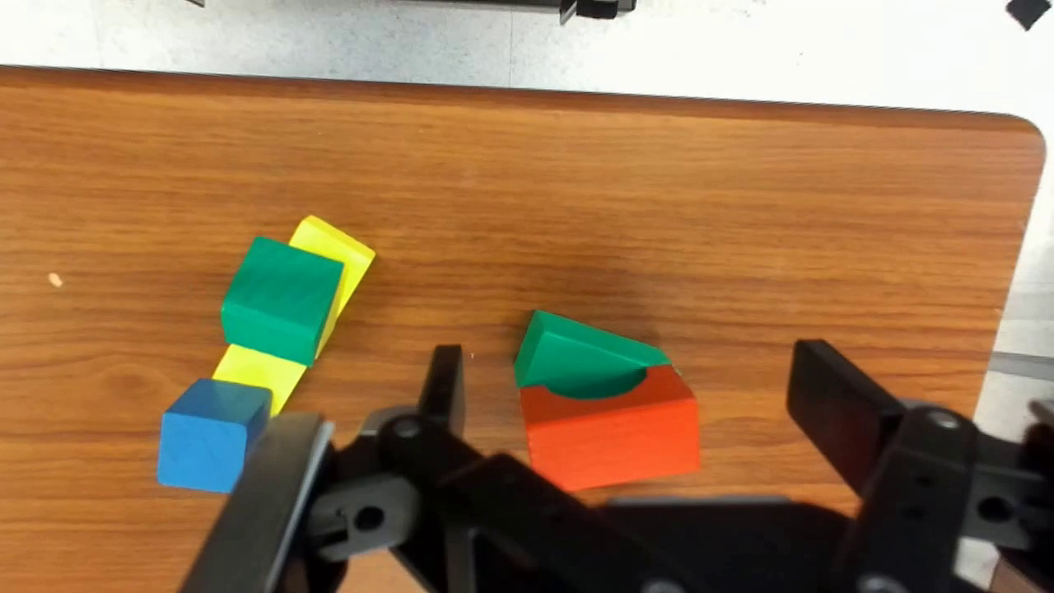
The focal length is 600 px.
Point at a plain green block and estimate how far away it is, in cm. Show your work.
Location: (286, 278)
Edge pixels: (262, 351), (296, 249)
Span in pixels = sqrt((296 - 262)^2 + (351 - 249)^2) = 108 px
Actual span: about 3.6 cm
Distance = focal length * actual span / span in pixels = 600 * 3.6 / 108 = 20.0 cm
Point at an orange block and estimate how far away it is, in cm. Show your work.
Location: (616, 439)
Edge pixels: (527, 442), (697, 415)
Span in pixels = sqrt((697 - 527)^2 + (442 - 415)^2) = 172 px
Actual span: about 6.0 cm
Distance = focal length * actual span / span in pixels = 600 * 6.0 / 172 = 20.9 cm
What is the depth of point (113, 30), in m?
0.980
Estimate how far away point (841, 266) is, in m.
0.261
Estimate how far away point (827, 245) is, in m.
0.258
